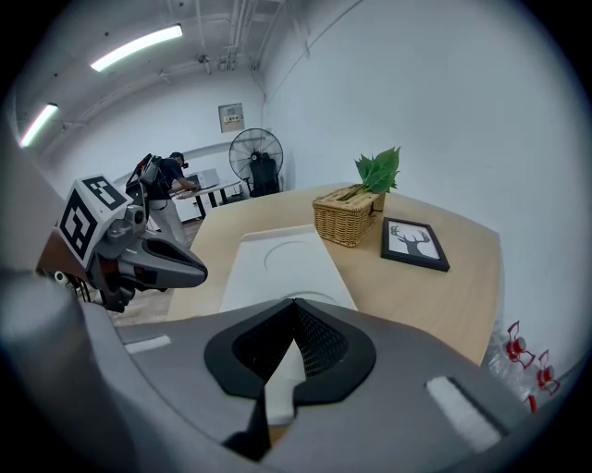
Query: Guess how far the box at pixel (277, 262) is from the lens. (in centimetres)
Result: ~18.8 cm
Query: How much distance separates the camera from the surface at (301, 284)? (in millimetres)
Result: ~152 mm
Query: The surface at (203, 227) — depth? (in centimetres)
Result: ~51.1 cm
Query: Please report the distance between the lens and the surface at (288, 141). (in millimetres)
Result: ~1753 mm
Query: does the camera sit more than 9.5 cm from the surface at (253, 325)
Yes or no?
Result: no
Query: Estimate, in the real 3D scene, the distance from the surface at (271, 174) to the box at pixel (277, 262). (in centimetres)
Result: ~237.2 cm
